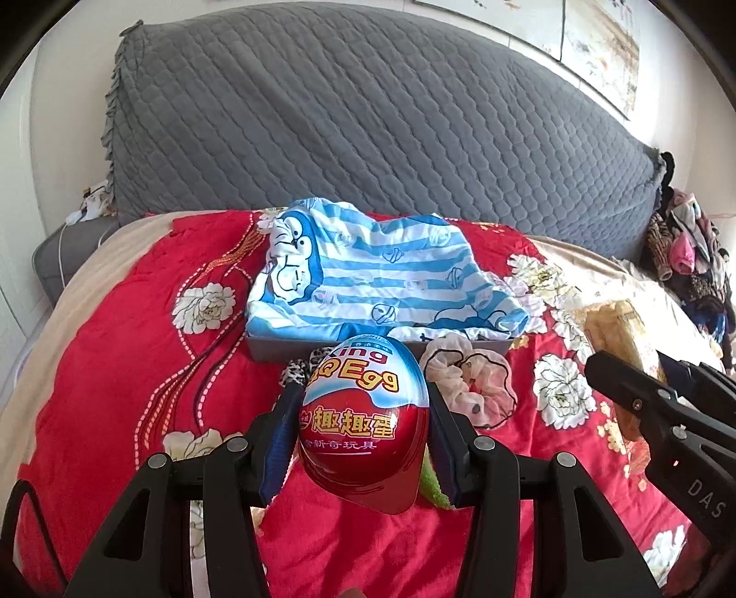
the surface at [338, 404] camera range: 8.9 cm
blue striped Doraemon cloth visible: yes
the surface at [491, 458] depth from viewpoint: 6.7 cm
camera depth of the grey quilted headboard at [368, 129]: 55.3 cm
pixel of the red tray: red tray not visible
